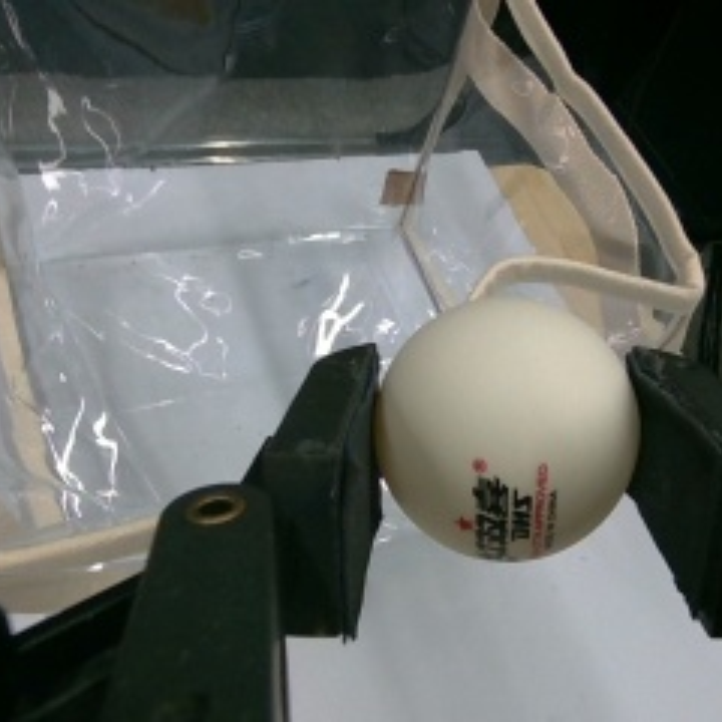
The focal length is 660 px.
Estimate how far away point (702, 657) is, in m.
0.355
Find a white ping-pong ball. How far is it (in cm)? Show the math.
Pixel: (506, 404)
Edge pixels: (377, 428), (639, 428)
Span in the image = 639 - 377 = 262 px
Real span ≈ 3.6 cm
Distance from the camera = focal length * real span / span in the image = 660 * 3.6 / 262 = 9.1 cm
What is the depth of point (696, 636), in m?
0.360
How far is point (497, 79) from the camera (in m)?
0.295
